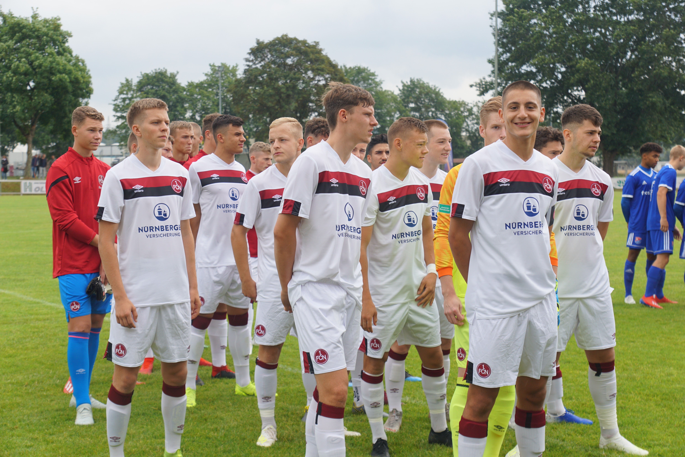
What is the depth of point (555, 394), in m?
7.340
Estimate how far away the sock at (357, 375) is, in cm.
765.0
